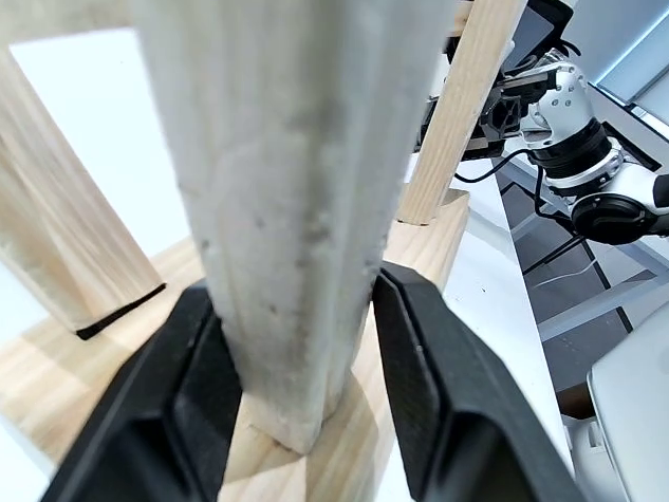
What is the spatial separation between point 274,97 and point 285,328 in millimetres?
41

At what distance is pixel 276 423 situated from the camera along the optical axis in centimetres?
8.9

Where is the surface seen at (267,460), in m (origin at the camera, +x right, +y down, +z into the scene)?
(-0.020, 0.063, 0.094)

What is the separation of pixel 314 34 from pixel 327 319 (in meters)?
0.048

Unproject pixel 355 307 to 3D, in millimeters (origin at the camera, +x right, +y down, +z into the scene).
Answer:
(5, 13, 72)

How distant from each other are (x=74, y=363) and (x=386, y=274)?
0.379 ft

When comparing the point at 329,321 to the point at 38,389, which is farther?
the point at 38,389

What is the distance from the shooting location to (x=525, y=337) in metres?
0.294

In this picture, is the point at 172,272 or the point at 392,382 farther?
the point at 172,272

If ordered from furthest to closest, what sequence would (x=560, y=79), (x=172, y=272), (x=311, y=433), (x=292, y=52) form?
1. (x=560, y=79)
2. (x=172, y=272)
3. (x=311, y=433)
4. (x=292, y=52)

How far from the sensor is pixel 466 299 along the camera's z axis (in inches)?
11.30

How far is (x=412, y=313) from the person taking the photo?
2.56 inches

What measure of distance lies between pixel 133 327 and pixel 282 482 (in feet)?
0.265

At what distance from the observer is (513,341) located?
28.0 centimetres

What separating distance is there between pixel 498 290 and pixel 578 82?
0.665 feet

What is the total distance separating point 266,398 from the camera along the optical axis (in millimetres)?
81

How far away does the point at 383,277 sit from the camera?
7.7cm

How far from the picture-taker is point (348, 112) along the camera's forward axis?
0.044m

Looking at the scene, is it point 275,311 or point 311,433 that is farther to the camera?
point 311,433

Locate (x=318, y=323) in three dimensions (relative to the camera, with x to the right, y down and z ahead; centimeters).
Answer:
(-0.3, 1.5, 6.4)

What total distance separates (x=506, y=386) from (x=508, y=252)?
384 mm

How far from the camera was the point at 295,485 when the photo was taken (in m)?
0.091

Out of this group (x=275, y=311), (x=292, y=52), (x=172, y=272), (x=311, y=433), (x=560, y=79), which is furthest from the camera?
(x=560, y=79)
